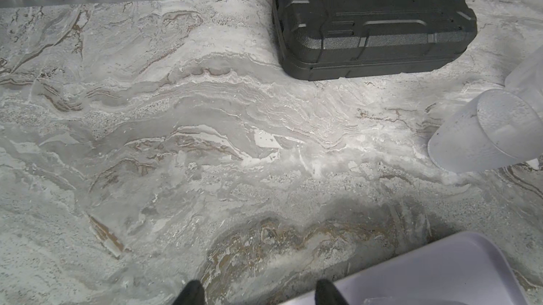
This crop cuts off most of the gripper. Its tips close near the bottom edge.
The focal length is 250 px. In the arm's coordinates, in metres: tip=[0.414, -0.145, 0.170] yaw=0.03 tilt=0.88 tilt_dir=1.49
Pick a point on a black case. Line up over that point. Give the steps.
Black case: at (367, 17)
Going straight down, the gripper lands at: (240, 278)
Offset right in the picture ~ 0.136 m
Offset up in the picture ~ 0.256 m
Picture right, in the arm's axes = (cos(yaw), sin(yaw)) = (cos(0.03), sin(0.03)) = (1.000, 0.030)
Picture up, in the arm's axes = (-sin(yaw), cos(yaw)) = (-0.030, 1.000)
Move = offset right * picture right + offset up * picture up = 0.136 * (1.000, 0.030) + 0.256 * (-0.030, 1.000) = (0.128, 0.260) m
Target = tip + move = (0.414, -0.145) + (0.128, 0.260) = (0.542, 0.115) m
Distance to move = sqrt(0.128**2 + 0.260**2) = 0.290 m
Lined up before moving (within 0.02 m)? 0.290 >= 0.02, so no
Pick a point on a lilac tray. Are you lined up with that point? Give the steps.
Lilac tray: at (458, 268)
Going straight down, the gripper lands at: (240, 278)
Offset right in the picture ~ 0.230 m
Offset up in the picture ~ 0.007 m
Picture right, in the arm's axes = (cos(yaw), sin(yaw)) = (cos(0.03), sin(0.03)) = (1.000, 0.030)
Picture up, in the arm's axes = (-sin(yaw), cos(yaw)) = (-0.030, 1.000)
Move = offset right * picture right + offset up * picture up = 0.230 * (1.000, 0.030) + 0.007 * (-0.030, 1.000) = (0.230, 0.014) m
Target = tip + move = (0.414, -0.145) + (0.230, 0.014) = (0.644, -0.131) m
Distance to move = sqrt(0.230**2 + 0.014**2) = 0.230 m
Lined up (within 0.02 m)? 0.230 >= 0.02, so no
